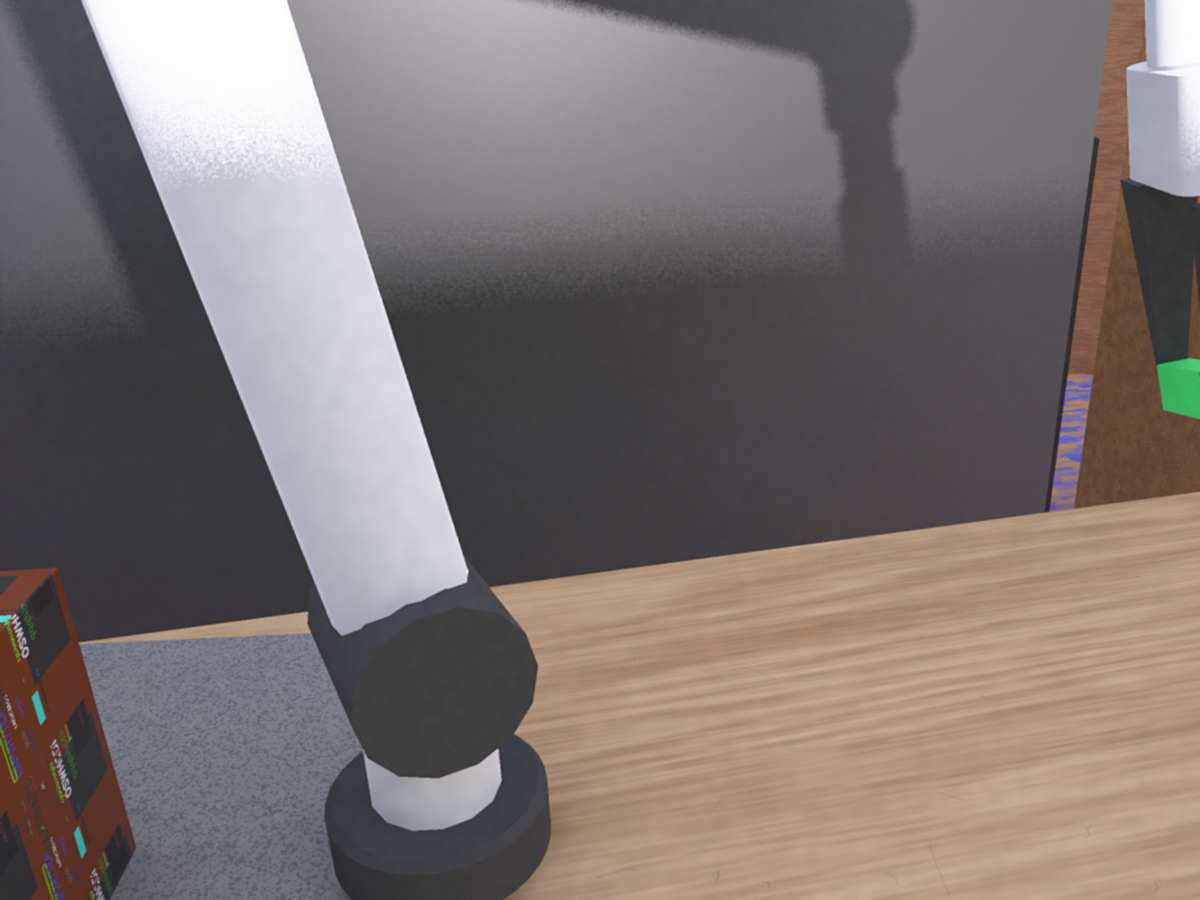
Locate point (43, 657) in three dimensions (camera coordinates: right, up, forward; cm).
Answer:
(-22.8, -8.5, 42.6)

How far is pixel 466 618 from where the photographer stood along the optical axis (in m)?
0.41

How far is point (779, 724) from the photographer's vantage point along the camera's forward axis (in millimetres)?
567

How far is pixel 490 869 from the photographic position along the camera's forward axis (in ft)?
1.47

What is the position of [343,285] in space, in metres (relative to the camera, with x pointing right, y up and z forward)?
(-0.089, 0.057, 0.361)

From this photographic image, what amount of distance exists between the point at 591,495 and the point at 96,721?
666 mm

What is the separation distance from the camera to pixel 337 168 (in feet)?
1.20

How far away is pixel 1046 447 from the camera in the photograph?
46.39 inches

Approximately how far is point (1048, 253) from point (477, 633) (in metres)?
0.89

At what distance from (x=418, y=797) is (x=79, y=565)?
715 mm

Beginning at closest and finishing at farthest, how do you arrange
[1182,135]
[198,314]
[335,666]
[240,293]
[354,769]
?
1. [240,293]
2. [335,666]
3. [354,769]
4. [1182,135]
5. [198,314]

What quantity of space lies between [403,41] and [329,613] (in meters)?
0.63

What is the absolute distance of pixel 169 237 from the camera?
3.021ft

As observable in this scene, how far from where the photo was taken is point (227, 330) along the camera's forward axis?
1.185ft

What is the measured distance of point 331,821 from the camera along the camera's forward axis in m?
0.47

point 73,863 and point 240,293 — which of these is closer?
point 240,293

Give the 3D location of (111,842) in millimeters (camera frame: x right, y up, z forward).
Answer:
(-224, -180, 476)

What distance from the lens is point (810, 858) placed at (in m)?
0.48

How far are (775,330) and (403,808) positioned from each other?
721 millimetres

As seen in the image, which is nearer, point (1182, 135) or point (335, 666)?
point (335, 666)

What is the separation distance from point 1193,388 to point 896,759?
0.29 meters

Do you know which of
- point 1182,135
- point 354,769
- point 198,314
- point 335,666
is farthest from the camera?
point 198,314

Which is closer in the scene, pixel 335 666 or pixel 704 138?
pixel 335 666
